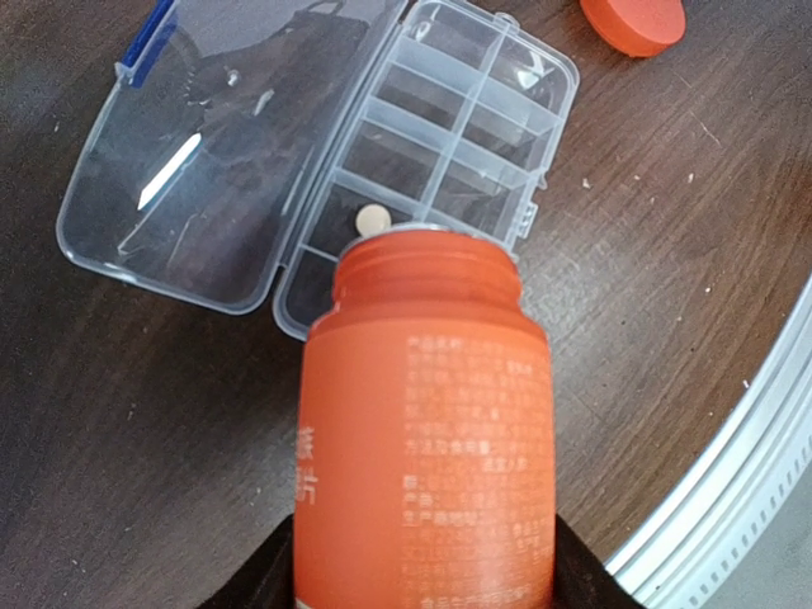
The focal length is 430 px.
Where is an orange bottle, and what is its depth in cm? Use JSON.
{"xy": [426, 432], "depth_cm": 6.3}
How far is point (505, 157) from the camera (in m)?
0.142
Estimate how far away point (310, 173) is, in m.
0.134
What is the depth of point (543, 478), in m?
0.069
